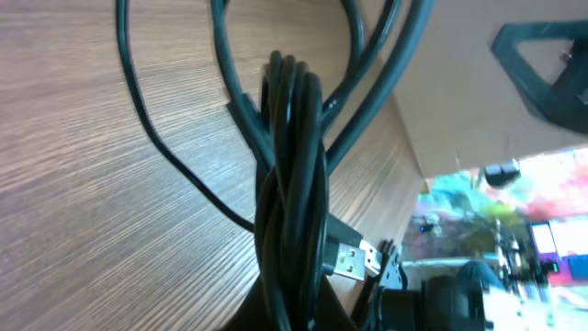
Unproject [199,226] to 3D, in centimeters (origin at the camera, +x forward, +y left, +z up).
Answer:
(28.3, 9.0, -5.7)

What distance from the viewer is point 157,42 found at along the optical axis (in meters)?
0.290

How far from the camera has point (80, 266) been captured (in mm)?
205

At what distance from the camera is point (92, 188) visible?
0.221m

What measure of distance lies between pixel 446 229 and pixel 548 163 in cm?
85.7

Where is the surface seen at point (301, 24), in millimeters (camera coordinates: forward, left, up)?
(516, -13, 247)

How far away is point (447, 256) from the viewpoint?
2.248 meters

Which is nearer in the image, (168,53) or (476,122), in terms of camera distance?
(168,53)

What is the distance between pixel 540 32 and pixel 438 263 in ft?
7.702

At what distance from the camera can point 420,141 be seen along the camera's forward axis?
868 mm

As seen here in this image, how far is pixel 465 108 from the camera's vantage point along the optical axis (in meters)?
0.782

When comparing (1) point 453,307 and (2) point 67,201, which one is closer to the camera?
(2) point 67,201

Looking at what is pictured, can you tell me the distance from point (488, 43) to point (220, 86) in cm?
68.6

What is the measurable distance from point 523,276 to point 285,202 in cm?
218.6

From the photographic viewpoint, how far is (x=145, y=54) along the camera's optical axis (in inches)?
10.93

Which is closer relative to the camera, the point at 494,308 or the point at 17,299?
the point at 17,299

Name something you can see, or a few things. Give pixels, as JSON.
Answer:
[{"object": "silver USB plug", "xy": [347, 260]}]

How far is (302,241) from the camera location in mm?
74
